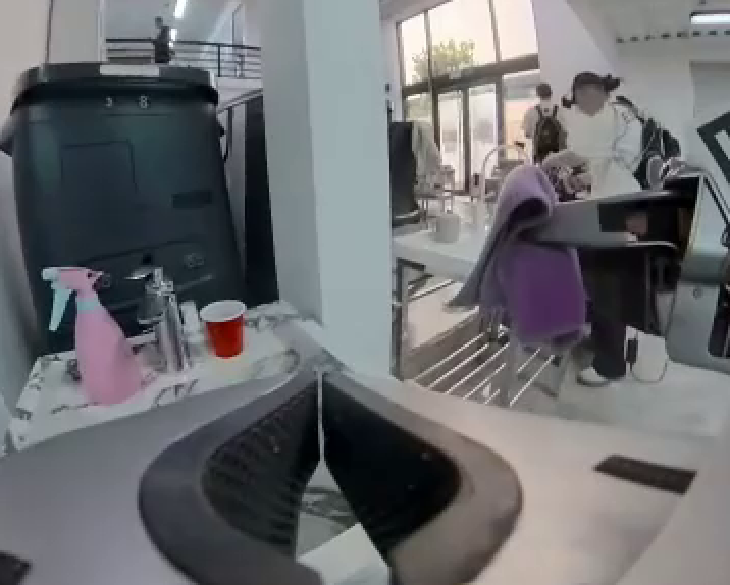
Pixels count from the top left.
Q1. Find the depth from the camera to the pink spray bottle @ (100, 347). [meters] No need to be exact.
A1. approximately 0.32 m

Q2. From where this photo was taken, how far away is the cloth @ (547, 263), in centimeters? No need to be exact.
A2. approximately 20 cm

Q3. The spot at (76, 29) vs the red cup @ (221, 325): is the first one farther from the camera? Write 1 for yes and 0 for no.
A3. 1

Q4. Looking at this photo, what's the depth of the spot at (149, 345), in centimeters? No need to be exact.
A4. approximately 43 cm

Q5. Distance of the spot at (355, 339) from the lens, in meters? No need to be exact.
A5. approximately 0.75 m

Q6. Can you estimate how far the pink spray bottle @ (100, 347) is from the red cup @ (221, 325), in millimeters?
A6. approximately 172 mm

